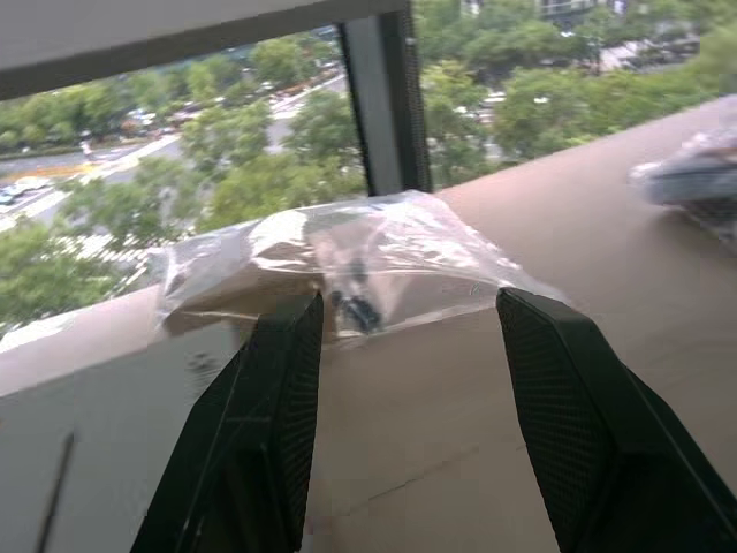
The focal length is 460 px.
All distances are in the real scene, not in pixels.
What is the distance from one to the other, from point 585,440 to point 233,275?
0.245 metres

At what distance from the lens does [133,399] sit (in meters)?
0.163

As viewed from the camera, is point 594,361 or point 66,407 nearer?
point 594,361

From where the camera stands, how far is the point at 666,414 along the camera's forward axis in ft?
0.204

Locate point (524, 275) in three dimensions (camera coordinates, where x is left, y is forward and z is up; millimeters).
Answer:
(-125, 366, 3)

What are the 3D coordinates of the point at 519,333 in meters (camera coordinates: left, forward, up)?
(-0.031, 0.093, -0.011)

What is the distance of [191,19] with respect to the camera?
396mm

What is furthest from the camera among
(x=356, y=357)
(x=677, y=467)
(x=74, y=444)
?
(x=356, y=357)

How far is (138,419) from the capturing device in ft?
0.501

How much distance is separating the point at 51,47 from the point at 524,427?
477 mm

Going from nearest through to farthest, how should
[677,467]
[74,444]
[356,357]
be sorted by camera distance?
[677,467] < [74,444] < [356,357]

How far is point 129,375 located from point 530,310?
0.511ft

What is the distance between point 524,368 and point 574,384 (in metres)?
0.023

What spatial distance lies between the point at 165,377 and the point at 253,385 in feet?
0.396

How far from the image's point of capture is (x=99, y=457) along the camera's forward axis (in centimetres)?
14.2

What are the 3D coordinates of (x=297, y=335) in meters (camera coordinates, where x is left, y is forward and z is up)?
(0.012, 0.077, -0.010)

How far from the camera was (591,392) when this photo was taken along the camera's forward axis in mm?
64

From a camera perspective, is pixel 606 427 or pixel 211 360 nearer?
pixel 606 427

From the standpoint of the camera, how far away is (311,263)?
0.307 metres

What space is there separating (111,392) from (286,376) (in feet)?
0.440

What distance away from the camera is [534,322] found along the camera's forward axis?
83 millimetres

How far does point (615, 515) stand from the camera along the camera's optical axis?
6.2 cm

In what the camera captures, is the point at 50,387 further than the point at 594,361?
Yes
